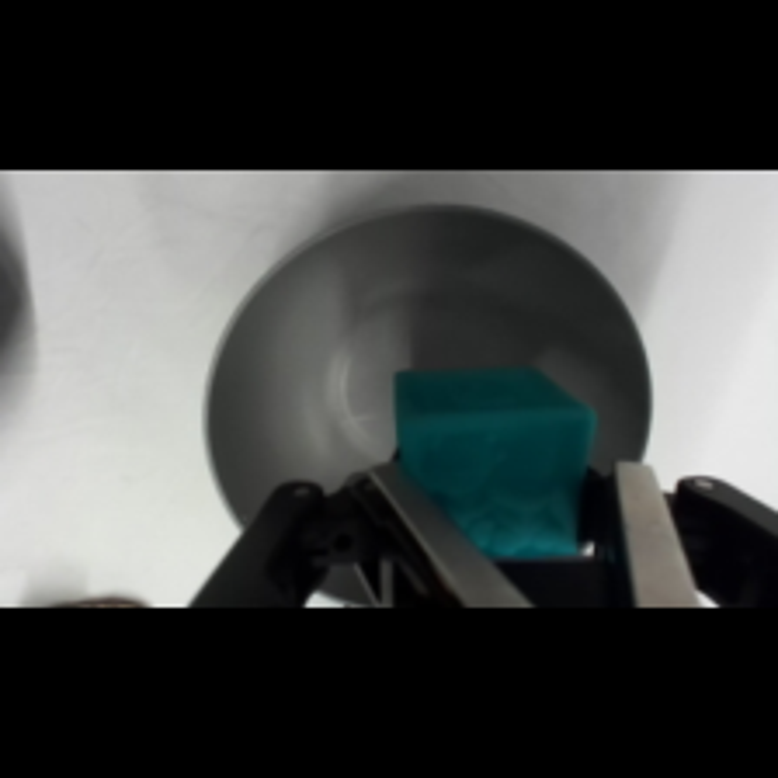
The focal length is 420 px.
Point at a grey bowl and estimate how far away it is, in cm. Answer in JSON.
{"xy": [300, 383], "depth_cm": 21.1}
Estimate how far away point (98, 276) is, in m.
0.201
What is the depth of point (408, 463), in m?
0.115
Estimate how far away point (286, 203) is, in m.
0.193
